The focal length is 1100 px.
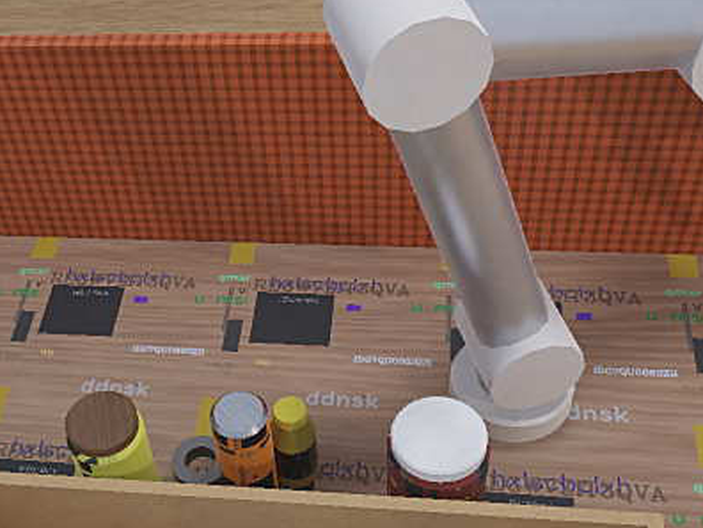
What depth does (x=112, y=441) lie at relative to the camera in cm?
93.5

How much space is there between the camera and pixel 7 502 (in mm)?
969

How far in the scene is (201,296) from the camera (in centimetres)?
125.6

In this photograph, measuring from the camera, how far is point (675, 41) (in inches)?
35.53

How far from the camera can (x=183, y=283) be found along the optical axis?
50.01 inches

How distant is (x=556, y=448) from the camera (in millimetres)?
1106

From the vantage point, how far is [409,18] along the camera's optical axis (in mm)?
727

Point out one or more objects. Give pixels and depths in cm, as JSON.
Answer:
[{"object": "bottle", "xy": [293, 443], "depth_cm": 102.6}]

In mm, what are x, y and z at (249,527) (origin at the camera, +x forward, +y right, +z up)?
(966, -90, -234)

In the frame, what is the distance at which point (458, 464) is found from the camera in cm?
92.5

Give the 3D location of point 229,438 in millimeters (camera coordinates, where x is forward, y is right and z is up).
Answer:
(965, -107, -154)
